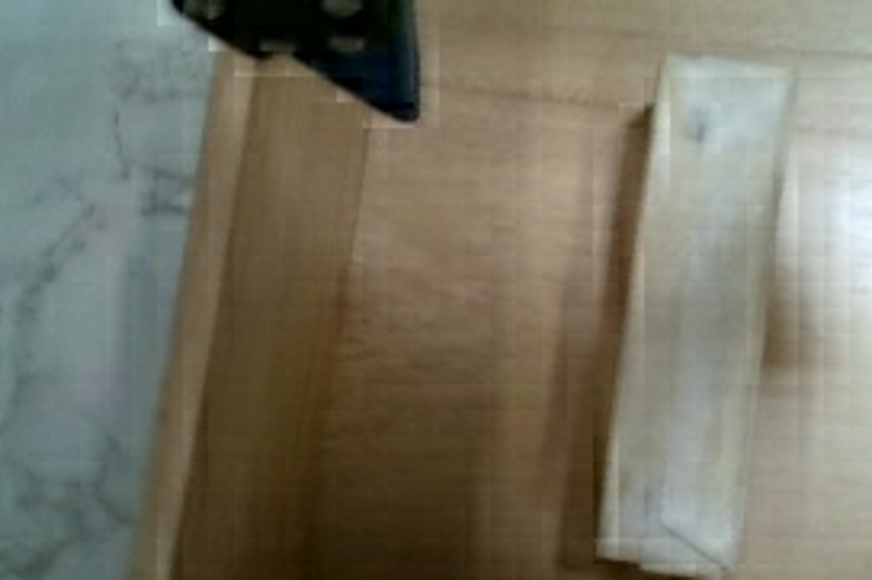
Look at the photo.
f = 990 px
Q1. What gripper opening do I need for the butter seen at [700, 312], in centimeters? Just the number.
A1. 3.0

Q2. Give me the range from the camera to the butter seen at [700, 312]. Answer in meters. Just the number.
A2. 0.224

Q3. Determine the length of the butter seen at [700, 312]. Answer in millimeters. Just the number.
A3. 119

